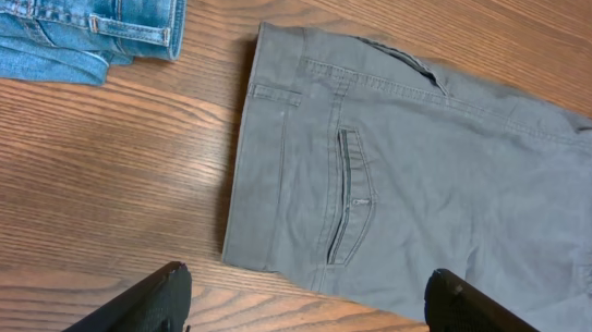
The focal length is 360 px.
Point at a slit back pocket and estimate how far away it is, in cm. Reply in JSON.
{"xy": [357, 200], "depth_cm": 34.3}
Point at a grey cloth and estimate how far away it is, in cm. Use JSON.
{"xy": [414, 171], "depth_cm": 37.4}
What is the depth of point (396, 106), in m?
0.366
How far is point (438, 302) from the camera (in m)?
0.088
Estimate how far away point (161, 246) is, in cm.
30.3
